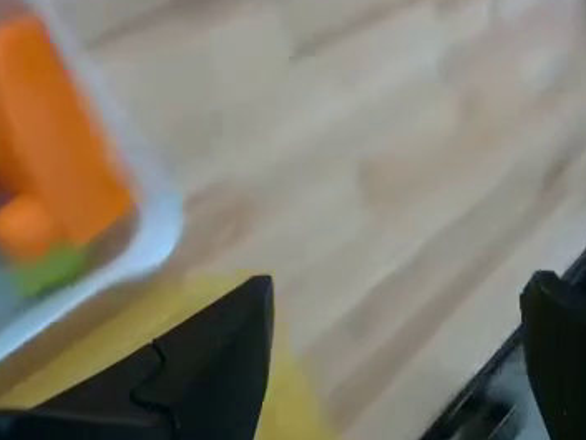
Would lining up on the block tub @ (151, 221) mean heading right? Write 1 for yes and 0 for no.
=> 0
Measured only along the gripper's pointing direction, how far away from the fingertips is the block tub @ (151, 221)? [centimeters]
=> ~13.9 cm.
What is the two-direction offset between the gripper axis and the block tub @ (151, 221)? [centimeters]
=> Left: 10.3 cm, down: 4.1 cm.
